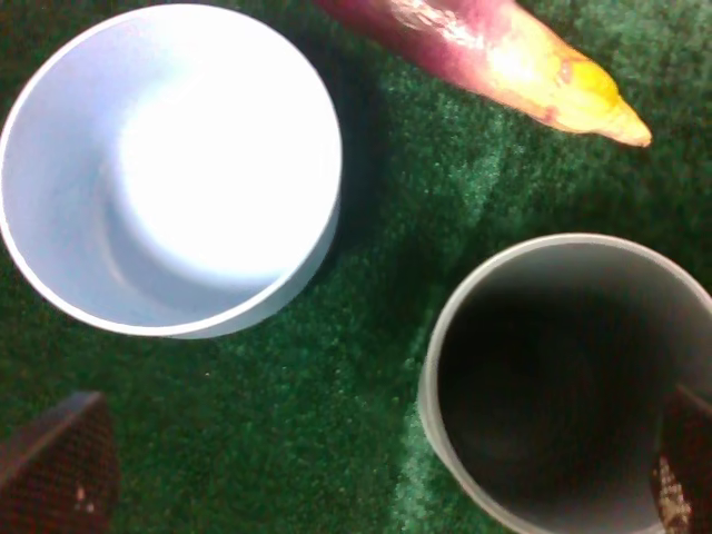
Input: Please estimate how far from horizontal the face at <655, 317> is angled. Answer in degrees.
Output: 89
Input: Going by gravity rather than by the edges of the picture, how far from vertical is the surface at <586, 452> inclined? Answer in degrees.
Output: 8
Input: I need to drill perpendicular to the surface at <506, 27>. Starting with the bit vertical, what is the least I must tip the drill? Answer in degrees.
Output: 6
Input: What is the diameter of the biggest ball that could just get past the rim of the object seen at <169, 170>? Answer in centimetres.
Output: 10
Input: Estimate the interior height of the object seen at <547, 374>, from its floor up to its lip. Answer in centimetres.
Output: 10
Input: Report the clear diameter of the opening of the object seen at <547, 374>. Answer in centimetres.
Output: 6
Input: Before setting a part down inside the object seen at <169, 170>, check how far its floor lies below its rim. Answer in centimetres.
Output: 6
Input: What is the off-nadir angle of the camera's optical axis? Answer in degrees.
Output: 12
